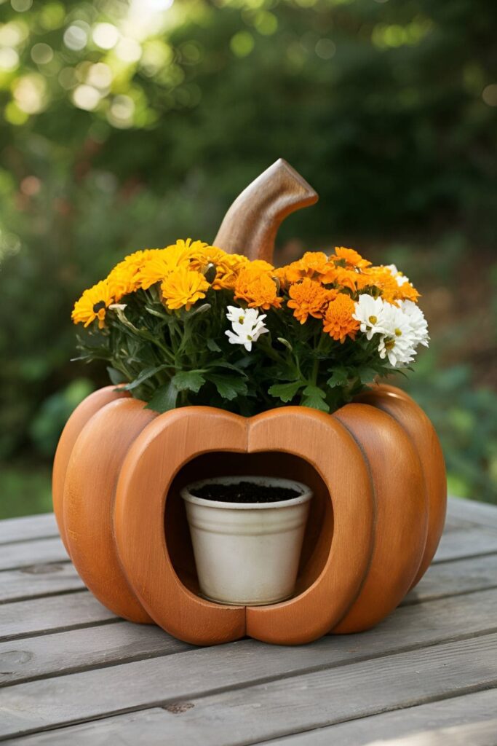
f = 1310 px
the flower arrangement at (248, 328) real-world length: 28.0 cm.
width of the wooden pumpkin planter at (295, 444) in scene: 30.5 cm.
breadth of the white ceramic pot at (247, 543): 10.2 cm.
the flower arrangement at (248, 328) camera range: 101.0 cm.
